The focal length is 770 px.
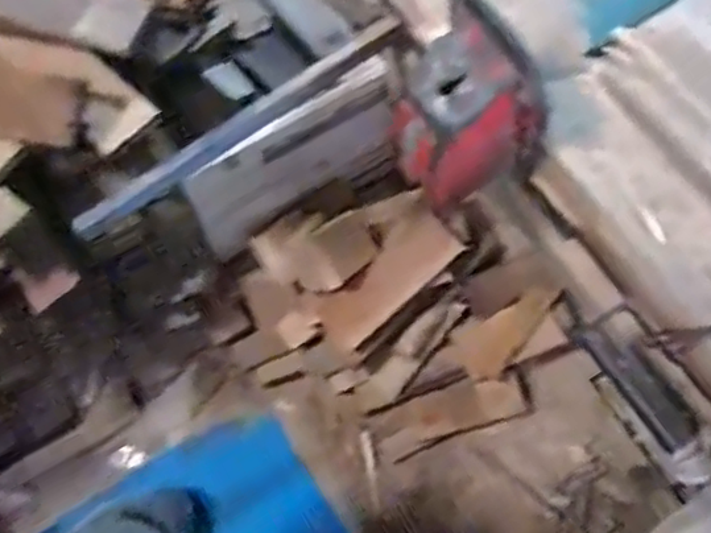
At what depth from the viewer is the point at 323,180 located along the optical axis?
4.307 ft

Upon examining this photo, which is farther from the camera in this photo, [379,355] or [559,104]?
[379,355]

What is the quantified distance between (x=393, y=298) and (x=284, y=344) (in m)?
0.211

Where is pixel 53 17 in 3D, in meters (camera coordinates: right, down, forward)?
(-0.398, -0.328, 1.033)

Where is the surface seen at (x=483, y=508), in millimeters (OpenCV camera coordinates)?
(224, 424, 1329)

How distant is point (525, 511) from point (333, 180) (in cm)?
66.2

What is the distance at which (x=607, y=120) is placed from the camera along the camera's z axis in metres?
0.737

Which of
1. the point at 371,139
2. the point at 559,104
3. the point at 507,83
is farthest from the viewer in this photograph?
the point at 371,139

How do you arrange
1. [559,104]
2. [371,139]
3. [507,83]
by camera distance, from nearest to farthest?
[507,83], [559,104], [371,139]

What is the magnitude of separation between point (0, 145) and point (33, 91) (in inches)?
3.18

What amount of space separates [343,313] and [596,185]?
646mm

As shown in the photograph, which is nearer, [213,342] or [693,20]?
[693,20]

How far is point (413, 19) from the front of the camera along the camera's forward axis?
2.825 ft

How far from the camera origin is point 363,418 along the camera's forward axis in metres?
1.357

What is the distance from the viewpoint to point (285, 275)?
4.255 feet

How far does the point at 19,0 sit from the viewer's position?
1054mm

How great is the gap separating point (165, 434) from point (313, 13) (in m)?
0.782

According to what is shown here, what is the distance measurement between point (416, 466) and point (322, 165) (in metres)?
0.554

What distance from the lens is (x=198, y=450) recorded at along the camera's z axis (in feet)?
4.514

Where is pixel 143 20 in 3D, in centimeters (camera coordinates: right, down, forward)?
(-26.5, -30.7, 97.2)

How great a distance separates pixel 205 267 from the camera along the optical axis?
1.313m

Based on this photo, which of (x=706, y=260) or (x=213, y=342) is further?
(x=213, y=342)

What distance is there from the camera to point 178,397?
1.368 m
